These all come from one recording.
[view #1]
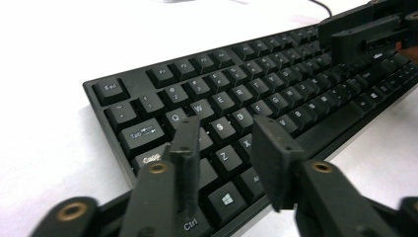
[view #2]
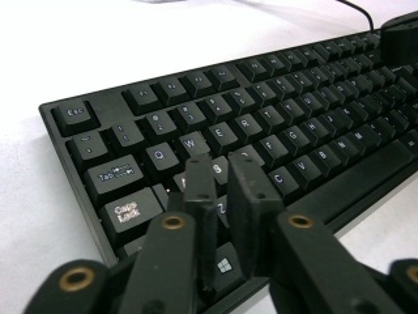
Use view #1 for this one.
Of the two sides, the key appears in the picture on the left.
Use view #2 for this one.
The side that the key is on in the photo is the left.
